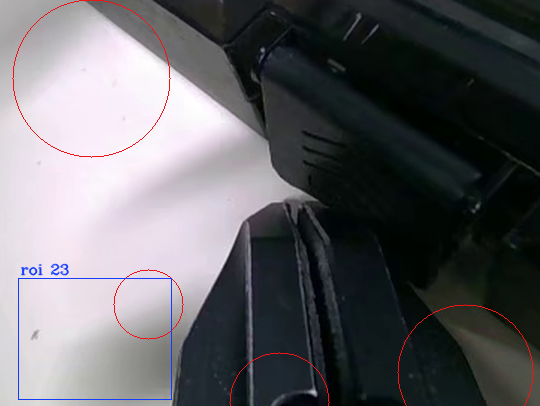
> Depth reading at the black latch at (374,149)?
Close to 68 mm.
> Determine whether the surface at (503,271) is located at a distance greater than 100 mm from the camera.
No
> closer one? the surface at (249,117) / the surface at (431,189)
The surface at (431,189) is nearer.
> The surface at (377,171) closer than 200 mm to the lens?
Yes
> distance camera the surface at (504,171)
Maybe 66 mm.
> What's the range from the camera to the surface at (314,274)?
Estimated at 75 mm.
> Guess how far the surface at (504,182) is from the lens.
Roughly 66 mm from the viewpoint.
